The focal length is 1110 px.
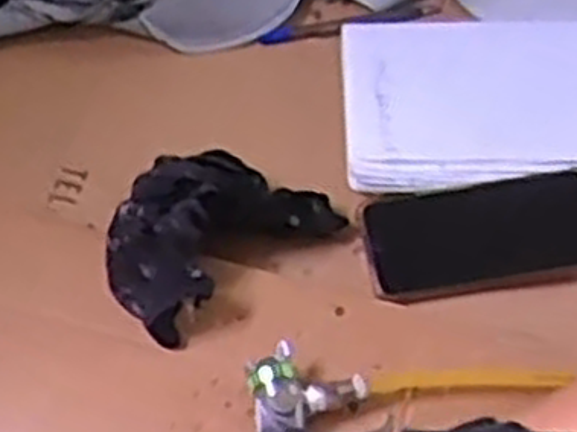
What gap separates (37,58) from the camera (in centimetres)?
83.2

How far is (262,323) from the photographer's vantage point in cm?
70.7

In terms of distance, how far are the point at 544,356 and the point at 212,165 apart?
24.7cm

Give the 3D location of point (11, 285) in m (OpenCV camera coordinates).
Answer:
(-0.185, 0.046, 0.731)

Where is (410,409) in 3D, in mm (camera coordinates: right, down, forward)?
(75, 120, 682)

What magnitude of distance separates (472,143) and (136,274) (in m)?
0.255

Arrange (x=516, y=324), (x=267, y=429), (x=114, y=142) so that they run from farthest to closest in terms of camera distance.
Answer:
(x=114, y=142) → (x=516, y=324) → (x=267, y=429)

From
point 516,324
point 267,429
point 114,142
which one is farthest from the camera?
point 114,142

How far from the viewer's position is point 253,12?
848 mm

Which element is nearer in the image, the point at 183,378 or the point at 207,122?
the point at 183,378

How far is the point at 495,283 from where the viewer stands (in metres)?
0.745

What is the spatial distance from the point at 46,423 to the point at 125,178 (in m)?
0.193

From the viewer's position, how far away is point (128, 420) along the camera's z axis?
679 mm

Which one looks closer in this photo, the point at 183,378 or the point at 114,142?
the point at 183,378

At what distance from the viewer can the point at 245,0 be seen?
2.763 feet

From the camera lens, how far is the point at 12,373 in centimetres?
69.5

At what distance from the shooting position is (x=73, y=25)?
845 millimetres

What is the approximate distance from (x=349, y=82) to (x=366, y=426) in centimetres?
26.7

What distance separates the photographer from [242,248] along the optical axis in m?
0.740

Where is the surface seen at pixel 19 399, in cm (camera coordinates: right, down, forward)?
(-17.0, 11.5, 68.6)

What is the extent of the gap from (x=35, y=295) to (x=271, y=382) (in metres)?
0.178

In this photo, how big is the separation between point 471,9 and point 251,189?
0.873 feet
